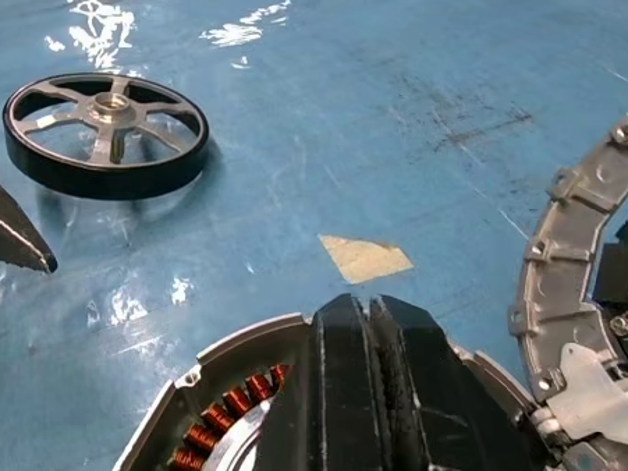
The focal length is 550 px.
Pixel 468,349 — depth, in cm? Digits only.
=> 16.9
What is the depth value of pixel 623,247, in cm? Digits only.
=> 11.7
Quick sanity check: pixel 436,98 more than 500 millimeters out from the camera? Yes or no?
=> no
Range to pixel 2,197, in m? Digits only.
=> 0.139
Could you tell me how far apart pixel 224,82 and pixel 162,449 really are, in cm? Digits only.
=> 23.3
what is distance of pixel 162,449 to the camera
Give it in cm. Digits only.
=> 12.1
